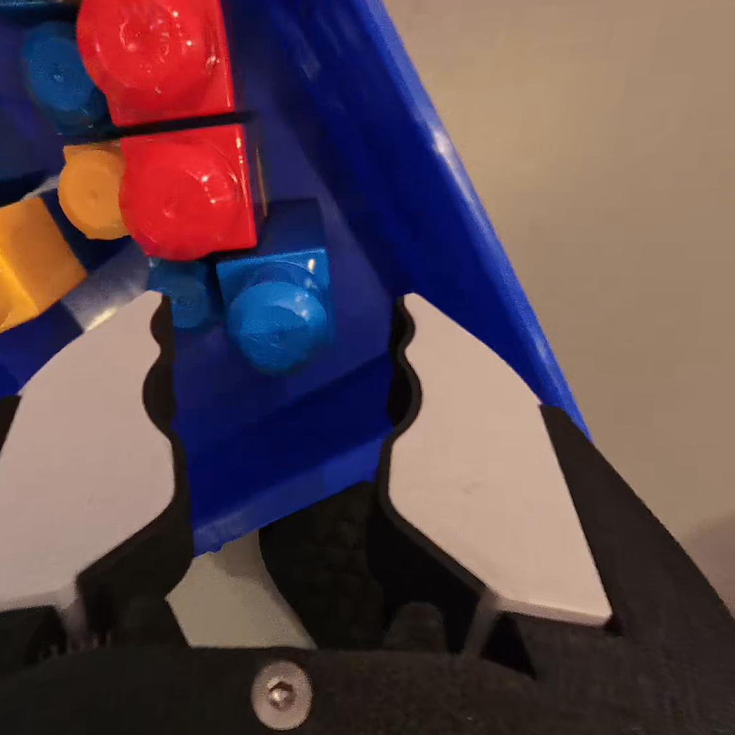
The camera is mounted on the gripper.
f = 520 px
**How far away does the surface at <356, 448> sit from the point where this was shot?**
Around 20.4cm.

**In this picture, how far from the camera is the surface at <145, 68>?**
The surface at <145, 68> sits about 9.8cm away.

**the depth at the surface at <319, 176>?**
The surface at <319, 176> sits about 20.1cm away.

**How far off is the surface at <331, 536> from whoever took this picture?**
The surface at <331, 536> sits about 26.3cm away.

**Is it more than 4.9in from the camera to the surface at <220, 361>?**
yes

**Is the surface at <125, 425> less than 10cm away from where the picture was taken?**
yes

